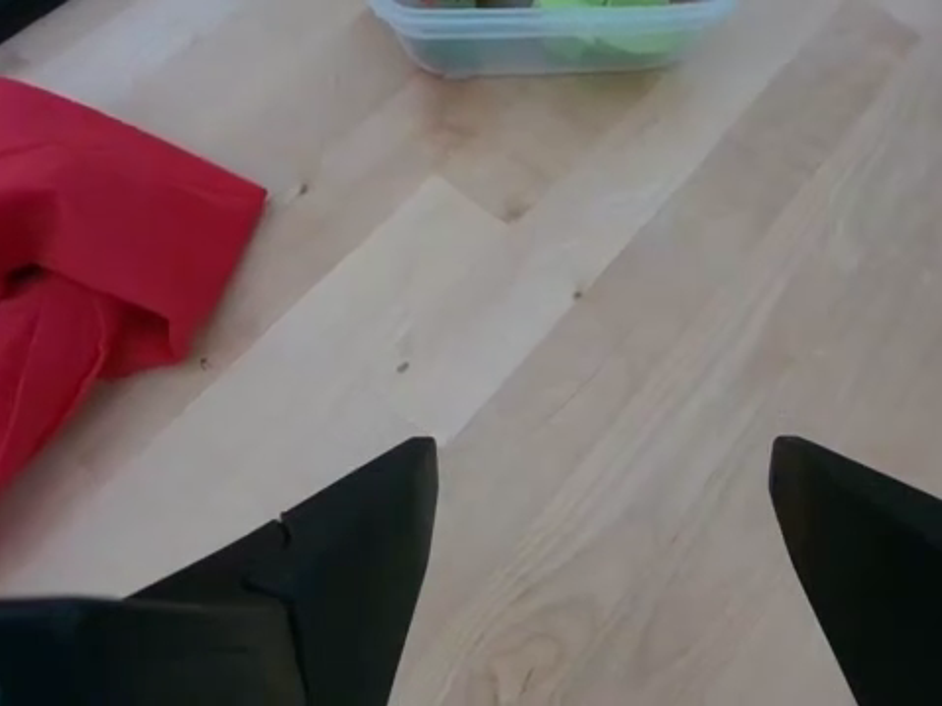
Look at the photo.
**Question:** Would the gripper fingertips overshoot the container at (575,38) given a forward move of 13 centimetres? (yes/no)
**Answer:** no

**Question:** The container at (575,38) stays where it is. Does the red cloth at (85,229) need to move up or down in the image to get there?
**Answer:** up

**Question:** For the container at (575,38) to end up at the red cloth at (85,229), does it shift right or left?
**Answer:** left

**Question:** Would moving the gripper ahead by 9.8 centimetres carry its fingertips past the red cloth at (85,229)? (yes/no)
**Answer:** no

